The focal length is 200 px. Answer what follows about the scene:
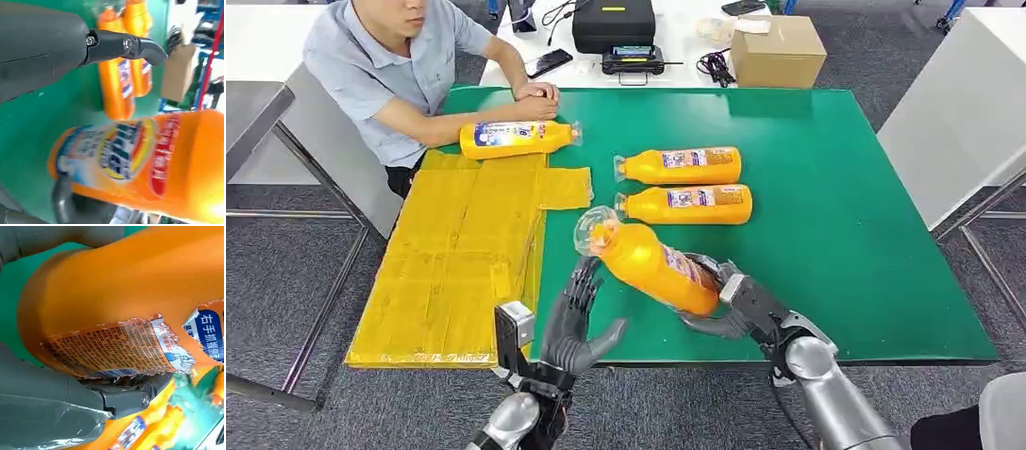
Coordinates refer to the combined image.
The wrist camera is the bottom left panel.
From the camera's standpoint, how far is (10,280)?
217 millimetres

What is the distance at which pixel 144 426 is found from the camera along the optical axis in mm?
337

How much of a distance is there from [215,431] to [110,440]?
2.005 ft

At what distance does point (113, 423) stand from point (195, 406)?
34.2 cm

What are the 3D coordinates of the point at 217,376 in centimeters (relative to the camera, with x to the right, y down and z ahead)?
(29.9, 10.9, 54.3)

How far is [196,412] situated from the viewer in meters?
0.57

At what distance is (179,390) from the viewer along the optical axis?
0.47 meters

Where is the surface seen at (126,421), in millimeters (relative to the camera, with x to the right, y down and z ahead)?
(23, 131, 314)

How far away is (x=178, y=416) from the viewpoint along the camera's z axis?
1.356 ft

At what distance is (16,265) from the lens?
21.4 centimetres

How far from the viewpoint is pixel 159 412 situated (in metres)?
0.34

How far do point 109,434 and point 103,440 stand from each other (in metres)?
0.01

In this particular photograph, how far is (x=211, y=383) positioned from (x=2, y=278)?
1.845 feet

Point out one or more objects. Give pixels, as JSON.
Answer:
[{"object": "bottle", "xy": [156, 305]}]

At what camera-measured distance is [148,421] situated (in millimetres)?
334
